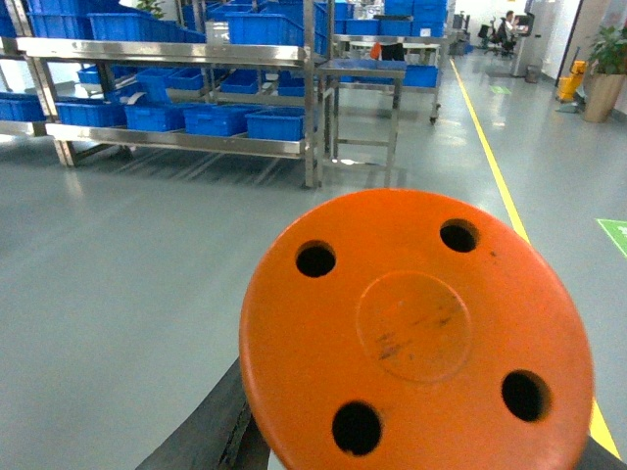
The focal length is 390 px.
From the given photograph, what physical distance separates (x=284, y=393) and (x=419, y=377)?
1.01 inches

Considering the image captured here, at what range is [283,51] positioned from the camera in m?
2.129

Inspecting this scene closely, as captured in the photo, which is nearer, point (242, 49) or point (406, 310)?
point (406, 310)

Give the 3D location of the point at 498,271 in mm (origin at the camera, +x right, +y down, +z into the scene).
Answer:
(38, 6, 85)

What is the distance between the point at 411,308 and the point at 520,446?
30mm

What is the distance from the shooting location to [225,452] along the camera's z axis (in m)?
0.076

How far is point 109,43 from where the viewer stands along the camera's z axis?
2.301m

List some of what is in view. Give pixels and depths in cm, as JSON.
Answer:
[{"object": "round four-holed orange cap", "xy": [416, 334], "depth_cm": 7.7}]

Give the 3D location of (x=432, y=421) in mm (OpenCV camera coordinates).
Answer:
(20, 32, 70)

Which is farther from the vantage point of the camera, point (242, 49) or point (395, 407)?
point (242, 49)

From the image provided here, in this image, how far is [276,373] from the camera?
76mm

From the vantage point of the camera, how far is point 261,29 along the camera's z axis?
2119mm

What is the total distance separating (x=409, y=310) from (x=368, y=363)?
0.013 m

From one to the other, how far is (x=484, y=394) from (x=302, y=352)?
0.035 m

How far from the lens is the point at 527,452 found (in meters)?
0.068

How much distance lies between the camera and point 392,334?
0.258 feet

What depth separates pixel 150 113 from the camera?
260.6 centimetres

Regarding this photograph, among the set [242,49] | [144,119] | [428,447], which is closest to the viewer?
[428,447]
